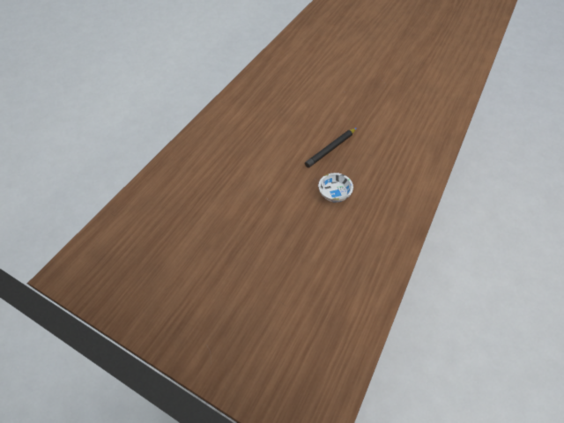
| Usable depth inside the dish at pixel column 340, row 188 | 15mm |
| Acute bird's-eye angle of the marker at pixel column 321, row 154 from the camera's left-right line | 44° |
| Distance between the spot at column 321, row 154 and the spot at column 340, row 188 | 84mm |
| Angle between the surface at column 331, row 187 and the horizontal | 2° |
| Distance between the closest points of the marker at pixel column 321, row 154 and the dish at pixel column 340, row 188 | 42mm |
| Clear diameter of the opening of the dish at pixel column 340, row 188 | 56mm |
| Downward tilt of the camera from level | 55° |
